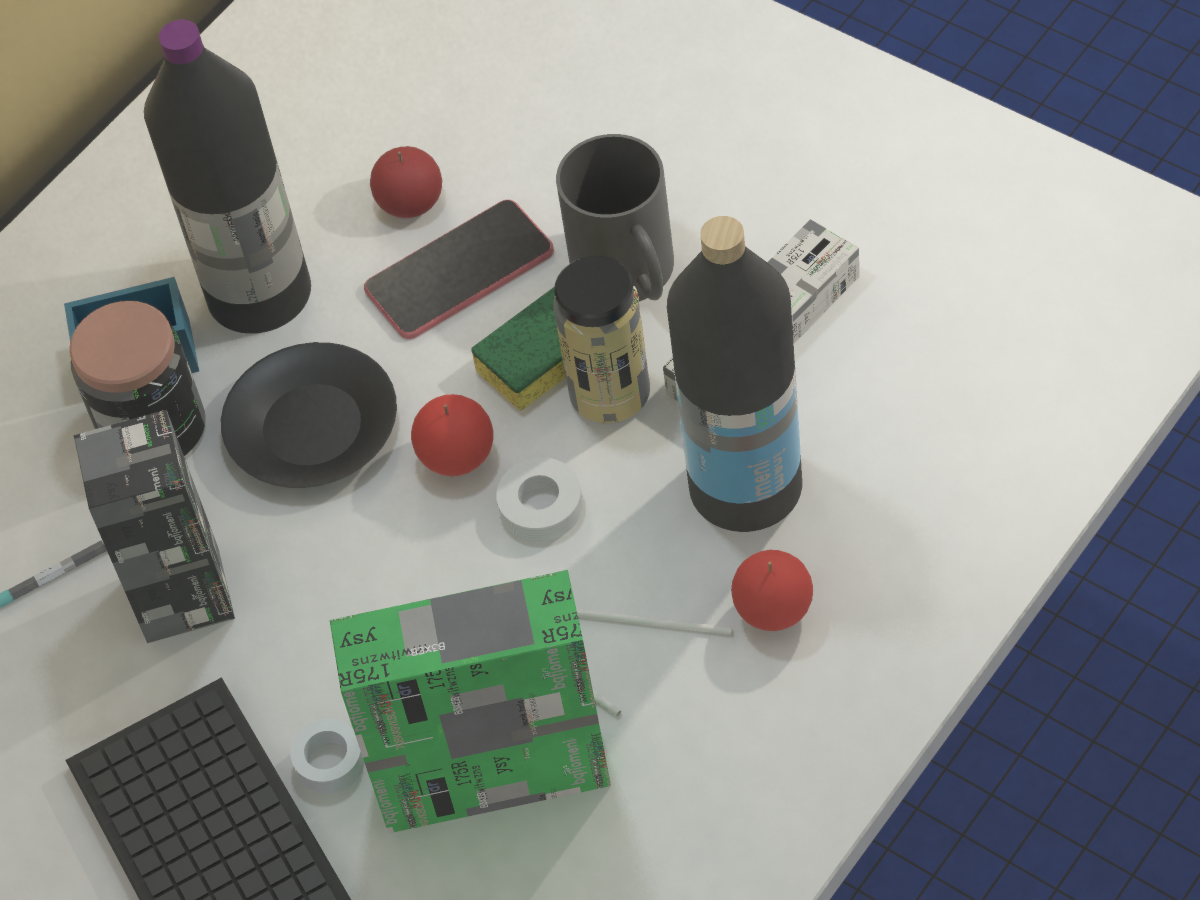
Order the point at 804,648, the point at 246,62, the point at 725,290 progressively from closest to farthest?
1. the point at 725,290
2. the point at 804,648
3. the point at 246,62

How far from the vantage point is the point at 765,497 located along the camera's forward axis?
85.82 inches

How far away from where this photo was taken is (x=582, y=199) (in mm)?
2349

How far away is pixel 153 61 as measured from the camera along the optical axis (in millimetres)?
2567

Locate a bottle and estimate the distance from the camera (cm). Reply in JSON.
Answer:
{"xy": [736, 382], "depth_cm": 205.3}

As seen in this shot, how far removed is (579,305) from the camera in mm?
2174

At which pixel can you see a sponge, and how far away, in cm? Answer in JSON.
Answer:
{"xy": [523, 354], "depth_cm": 229.2}

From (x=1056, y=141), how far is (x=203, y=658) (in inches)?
32.40

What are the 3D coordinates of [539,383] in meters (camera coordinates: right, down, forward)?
(-0.048, -0.053, 2.289)

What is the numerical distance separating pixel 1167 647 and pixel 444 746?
1115 millimetres

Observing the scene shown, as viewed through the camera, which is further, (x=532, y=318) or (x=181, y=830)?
(x=532, y=318)

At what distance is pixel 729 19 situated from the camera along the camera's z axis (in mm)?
2514

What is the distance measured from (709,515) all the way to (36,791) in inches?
21.47

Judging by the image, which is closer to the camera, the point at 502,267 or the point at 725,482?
the point at 725,482

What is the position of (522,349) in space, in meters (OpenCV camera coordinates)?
(-0.061, -0.080, 2.294)

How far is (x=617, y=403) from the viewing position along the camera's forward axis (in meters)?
2.256

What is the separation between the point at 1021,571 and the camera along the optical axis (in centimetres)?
217.1

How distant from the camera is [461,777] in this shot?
2049 mm

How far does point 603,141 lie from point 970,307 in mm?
322
